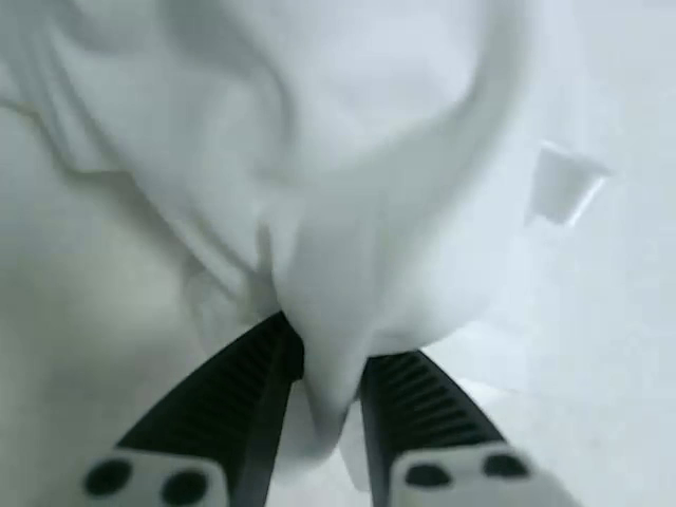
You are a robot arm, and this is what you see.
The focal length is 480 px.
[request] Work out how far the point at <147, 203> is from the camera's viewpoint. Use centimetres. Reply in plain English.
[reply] Close to 15.1cm.
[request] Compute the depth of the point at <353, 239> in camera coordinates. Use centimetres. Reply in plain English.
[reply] I'd estimate 13.8cm.
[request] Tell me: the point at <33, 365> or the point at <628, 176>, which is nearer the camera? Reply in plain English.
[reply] The point at <628, 176> is nearer.
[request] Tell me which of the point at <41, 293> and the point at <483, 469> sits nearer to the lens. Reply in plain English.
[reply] The point at <483, 469>.
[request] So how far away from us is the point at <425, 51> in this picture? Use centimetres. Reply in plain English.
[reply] Looks like 13.6cm.
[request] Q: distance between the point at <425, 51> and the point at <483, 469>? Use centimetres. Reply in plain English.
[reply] Looks like 10.8cm.
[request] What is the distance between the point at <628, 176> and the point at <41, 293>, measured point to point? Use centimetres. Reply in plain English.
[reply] The distance is about 18.5cm.
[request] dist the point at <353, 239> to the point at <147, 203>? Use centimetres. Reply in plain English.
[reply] Around 6.7cm, point to point.
